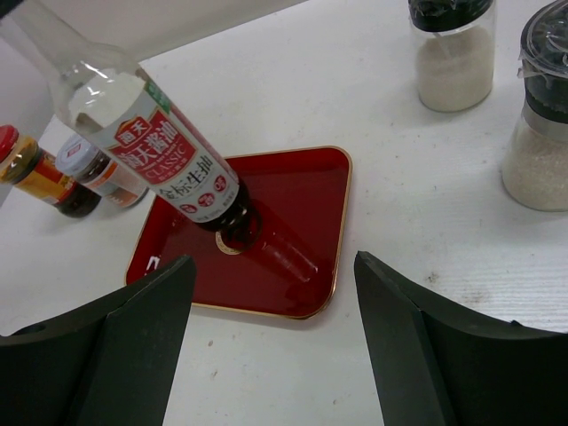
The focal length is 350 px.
closest to cam between the surface at (343, 248) and the surface at (18, 194)?
=> The surface at (343, 248)
farther from camera: the surface at (3, 287) or the surface at (435, 279)?
=> The surface at (3, 287)
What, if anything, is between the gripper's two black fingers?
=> The gripper isn't holding anything; its fingers are open and empty.
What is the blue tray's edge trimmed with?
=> The tray is red, with gold-coloured trim.
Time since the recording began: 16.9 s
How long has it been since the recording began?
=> It has been 16.9 seconds since the recording began.
camera to the dark-sauce bottle seen at (160, 146) distance pls
=> 25.3cm
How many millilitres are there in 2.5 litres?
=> 2,500 millilitres
depth from camera for the red tray seen at (306, 191)
=> 34.8cm
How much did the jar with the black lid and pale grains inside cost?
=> The photo doesn't show what it cost, so I can't tell.
